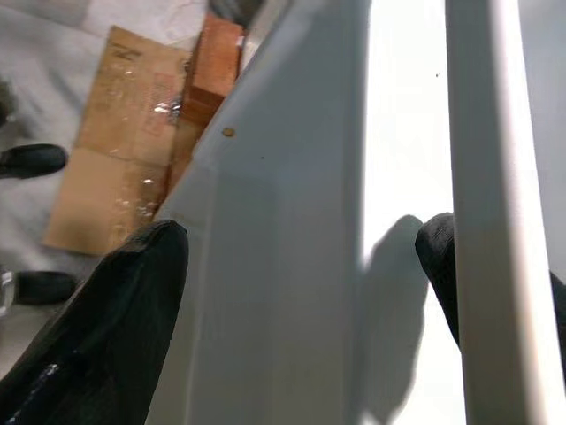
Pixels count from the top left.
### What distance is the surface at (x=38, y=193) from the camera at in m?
about 0.714 metres

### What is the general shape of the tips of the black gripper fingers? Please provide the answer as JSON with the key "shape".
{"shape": "rounded"}

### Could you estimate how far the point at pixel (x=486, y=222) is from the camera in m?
about 0.061 metres

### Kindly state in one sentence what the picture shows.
The picture shows a close view of black gripper fingers beside a pale, straight-edged structure, with brown cardboard on a light surface in the background.

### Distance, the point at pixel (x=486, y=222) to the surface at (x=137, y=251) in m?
about 0.067 metres

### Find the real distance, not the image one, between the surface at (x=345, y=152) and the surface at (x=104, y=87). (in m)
about 0.876 metres

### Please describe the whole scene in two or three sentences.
Two black gripper fingers are positioned around a pale, smooth structure with long straight edges, part of which is brightly lit. Beyond it, at the upper left, a brown cardboard piece with shiny tape and a reddish-brown block-like object rest on a light grey surface. Further dark, rounded objects are partly visible at the left edge.

